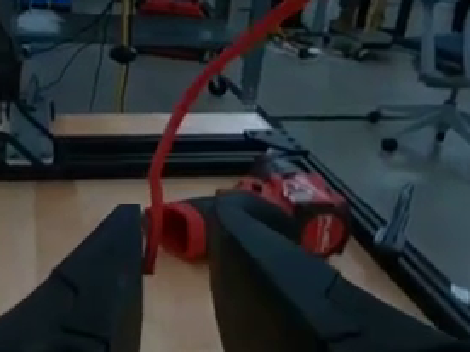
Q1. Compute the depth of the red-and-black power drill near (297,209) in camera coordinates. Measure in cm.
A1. 48.9cm

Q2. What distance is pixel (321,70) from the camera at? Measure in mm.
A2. 3863mm

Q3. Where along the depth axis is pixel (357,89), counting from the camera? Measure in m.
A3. 3.579m

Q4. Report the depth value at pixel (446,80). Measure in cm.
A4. 257.3cm

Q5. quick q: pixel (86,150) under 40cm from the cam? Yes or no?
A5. No

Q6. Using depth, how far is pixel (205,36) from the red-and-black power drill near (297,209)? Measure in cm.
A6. 265.0cm

